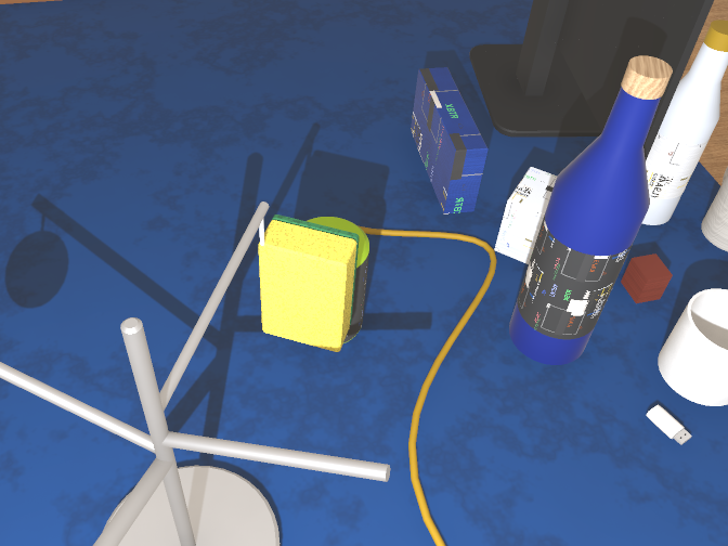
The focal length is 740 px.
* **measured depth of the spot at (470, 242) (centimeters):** 83
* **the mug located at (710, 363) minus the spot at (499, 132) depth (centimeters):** -31
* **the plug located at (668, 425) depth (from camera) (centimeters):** 67
